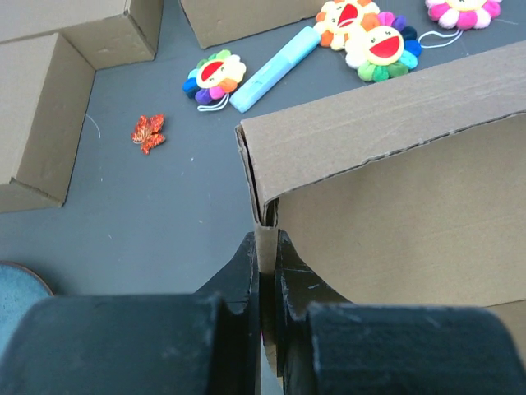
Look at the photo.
Q1. From the camera's point of view, is the paper box located at (442, 216) or the pale blue tube farther away?
A1. The pale blue tube.

Q2. Looking at the pale blue tube, how wide is it?
A2. About 0.9 inches.

Q3. What size is the pale blue tube along its longest edge?
A3. About 4.6 inches.

